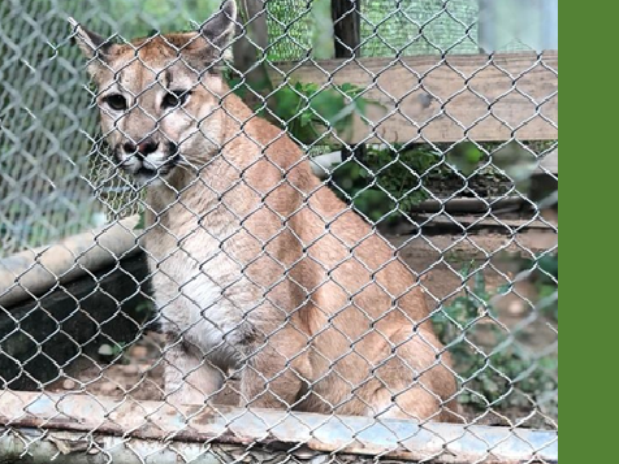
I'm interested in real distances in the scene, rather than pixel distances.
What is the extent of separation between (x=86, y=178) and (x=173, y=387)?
130cm

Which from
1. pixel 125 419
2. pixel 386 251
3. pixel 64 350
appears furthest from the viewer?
pixel 64 350

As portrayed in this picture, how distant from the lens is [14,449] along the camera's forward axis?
3.80m

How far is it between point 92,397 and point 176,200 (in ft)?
3.19

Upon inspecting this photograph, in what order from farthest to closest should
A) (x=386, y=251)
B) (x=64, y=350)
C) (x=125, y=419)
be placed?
1. (x=64, y=350)
2. (x=386, y=251)
3. (x=125, y=419)

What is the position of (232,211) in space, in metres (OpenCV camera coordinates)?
(-0.35, -0.09, 3.96)

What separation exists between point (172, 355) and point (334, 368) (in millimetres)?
788

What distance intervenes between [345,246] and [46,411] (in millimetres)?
1554

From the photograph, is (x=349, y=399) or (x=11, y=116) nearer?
(x=349, y=399)

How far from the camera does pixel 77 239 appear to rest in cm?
586

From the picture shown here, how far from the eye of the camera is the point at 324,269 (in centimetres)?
420

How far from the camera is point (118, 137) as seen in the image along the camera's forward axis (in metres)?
3.78

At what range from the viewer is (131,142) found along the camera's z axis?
12.2 feet

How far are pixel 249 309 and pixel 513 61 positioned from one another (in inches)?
93.9

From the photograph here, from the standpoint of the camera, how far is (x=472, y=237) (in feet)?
21.8

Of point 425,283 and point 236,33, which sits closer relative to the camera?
point 236,33

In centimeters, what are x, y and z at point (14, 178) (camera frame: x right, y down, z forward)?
(-211, -38, 613)

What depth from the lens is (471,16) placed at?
556 cm

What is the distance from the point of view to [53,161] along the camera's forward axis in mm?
6268

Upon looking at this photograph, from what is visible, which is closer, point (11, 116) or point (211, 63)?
point (211, 63)

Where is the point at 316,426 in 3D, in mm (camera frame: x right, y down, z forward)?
(29, 804, 3624)

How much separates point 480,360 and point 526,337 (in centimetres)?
89

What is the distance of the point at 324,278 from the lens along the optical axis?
422cm
